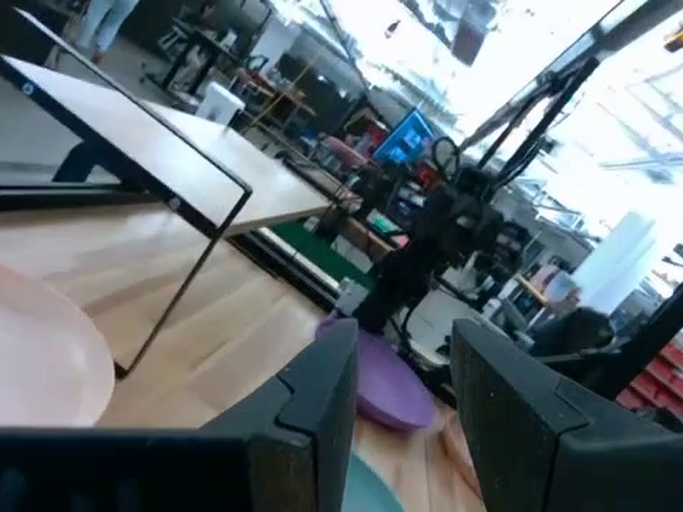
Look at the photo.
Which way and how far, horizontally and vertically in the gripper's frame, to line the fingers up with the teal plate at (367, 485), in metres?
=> left 0.012 m, down 0.281 m
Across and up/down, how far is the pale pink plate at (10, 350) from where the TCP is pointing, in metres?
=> left 0.251 m, down 0.106 m
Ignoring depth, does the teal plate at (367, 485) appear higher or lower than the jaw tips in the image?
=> lower
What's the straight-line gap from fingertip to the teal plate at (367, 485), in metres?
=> 0.362 m
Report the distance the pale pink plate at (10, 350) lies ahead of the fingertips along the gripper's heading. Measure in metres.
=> 0.169 m
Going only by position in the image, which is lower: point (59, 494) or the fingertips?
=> point (59, 494)
